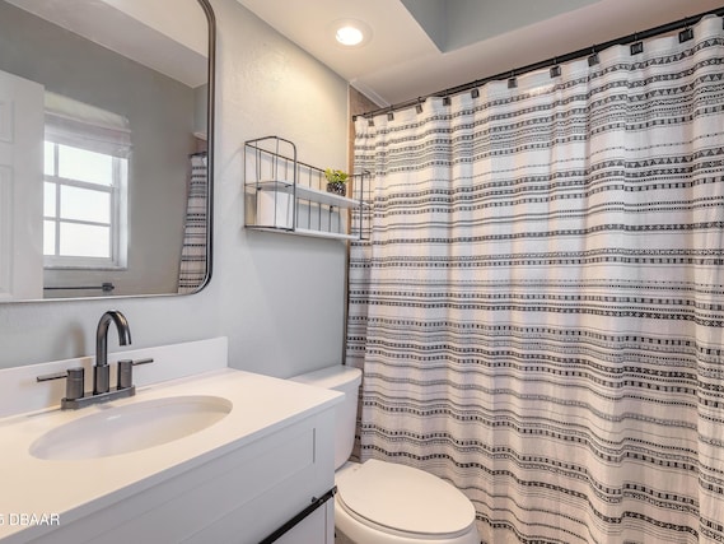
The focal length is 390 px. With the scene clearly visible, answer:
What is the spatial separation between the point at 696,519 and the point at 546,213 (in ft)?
3.52

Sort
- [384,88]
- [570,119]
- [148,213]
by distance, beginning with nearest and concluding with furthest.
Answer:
[148,213] → [570,119] → [384,88]

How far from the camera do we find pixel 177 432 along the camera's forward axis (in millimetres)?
1038

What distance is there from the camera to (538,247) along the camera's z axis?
148cm

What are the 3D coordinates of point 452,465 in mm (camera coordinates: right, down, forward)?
(388, 830, 1678)

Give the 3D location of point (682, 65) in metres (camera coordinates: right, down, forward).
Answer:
(1.02, -0.66, 1.24)

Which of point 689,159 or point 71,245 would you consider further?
point 689,159

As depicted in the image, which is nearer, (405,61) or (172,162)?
(172,162)

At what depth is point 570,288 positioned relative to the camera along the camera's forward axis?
1.40m

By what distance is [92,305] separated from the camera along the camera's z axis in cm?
104

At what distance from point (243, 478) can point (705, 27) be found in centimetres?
176

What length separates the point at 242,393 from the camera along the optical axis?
107cm

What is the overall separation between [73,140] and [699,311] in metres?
1.79

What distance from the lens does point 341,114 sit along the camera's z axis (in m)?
1.89

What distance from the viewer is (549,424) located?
56.9 inches

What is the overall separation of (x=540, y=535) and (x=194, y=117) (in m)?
1.91

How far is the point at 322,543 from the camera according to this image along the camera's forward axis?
103cm

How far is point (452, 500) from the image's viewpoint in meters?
1.32

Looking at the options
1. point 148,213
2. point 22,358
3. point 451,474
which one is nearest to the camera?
point 22,358

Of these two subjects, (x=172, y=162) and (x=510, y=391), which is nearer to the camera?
(x=172, y=162)

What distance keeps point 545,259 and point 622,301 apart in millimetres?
288

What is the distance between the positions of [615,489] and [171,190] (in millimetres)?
1690

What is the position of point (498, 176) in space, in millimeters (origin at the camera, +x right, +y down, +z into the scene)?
(550, -385, 1574)
